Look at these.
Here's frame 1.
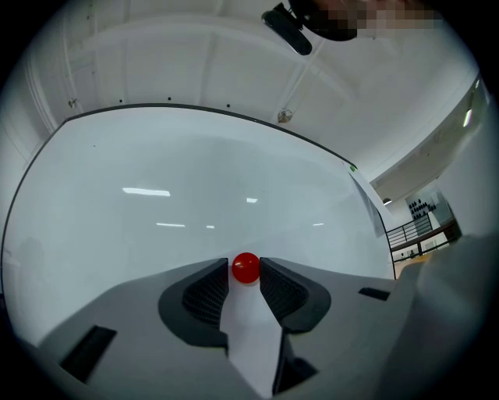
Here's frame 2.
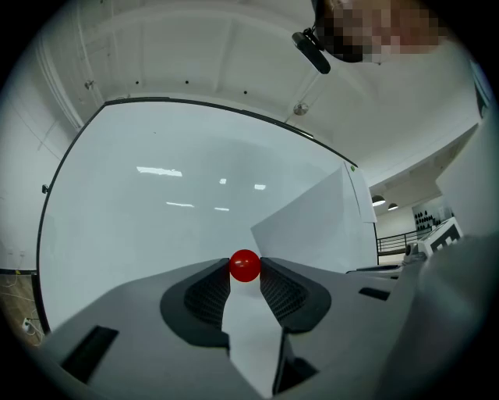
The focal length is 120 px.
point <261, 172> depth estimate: 25.6 cm
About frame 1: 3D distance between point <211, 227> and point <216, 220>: 1.0 cm
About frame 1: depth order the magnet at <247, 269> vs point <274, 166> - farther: point <274, 166>
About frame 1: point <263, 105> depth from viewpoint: 182.2 cm
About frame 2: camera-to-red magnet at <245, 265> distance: 10.3 cm
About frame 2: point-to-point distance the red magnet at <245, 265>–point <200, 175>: 17.3 cm
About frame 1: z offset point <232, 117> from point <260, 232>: 11.2 cm
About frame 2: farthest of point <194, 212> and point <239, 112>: point <239, 112>
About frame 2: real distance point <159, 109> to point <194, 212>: 31.0 cm
